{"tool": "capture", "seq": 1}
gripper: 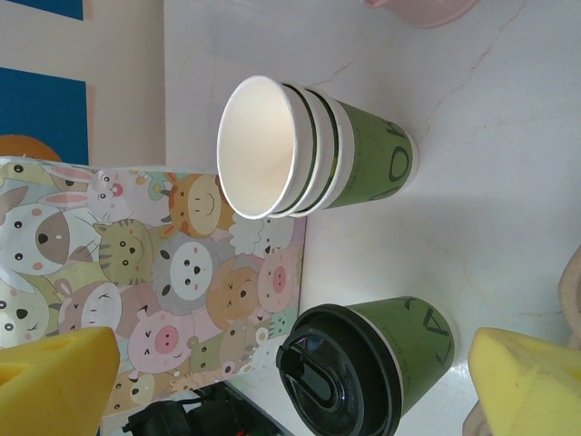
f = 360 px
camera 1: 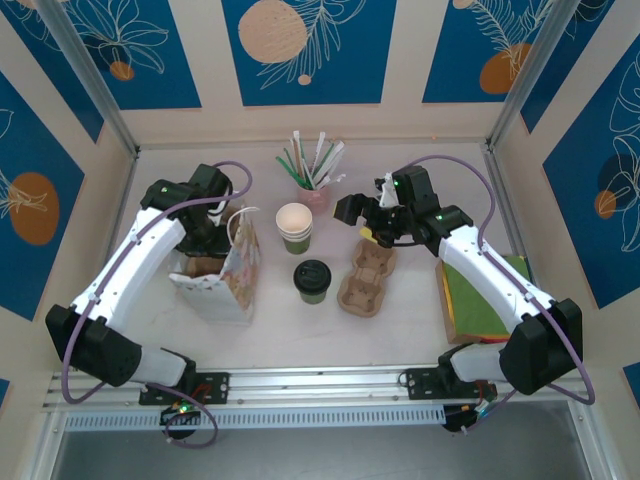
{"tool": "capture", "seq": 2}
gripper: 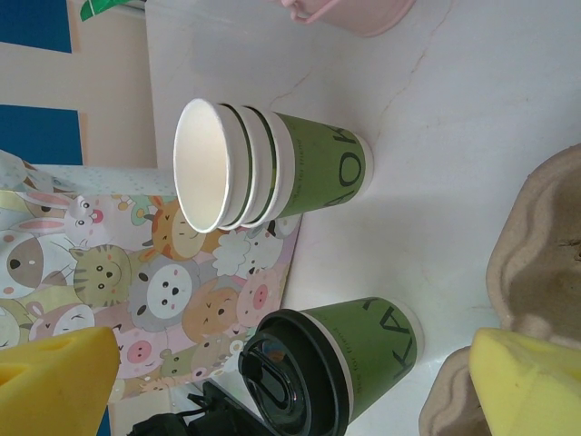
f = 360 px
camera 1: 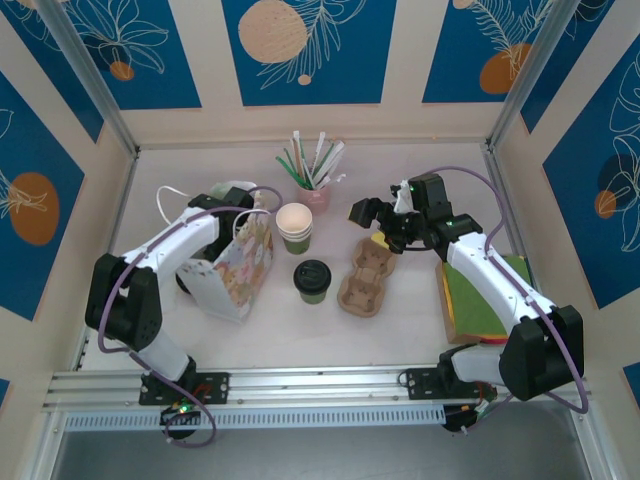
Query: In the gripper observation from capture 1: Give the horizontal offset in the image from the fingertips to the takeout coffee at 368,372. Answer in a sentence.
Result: The left-right offset of the takeout coffee at 368,372 with respect to the end effector is 4.2 cm right.
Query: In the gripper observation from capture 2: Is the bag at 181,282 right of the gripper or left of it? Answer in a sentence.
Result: With the gripper as reference, the bag at 181,282 sits to the left.
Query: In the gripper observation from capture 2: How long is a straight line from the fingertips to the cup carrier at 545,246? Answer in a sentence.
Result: The gap from the gripper tips to the cup carrier at 545,246 is around 13.9 cm.
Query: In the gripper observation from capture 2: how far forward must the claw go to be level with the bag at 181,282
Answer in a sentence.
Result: The approach-axis offset between the TCP and the bag at 181,282 is 18.3 cm.
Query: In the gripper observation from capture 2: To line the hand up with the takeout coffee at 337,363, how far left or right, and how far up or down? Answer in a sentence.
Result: The alignment correction needed for the takeout coffee at 337,363 in the gripper's frame is 2.6 cm right and 9.4 cm down.
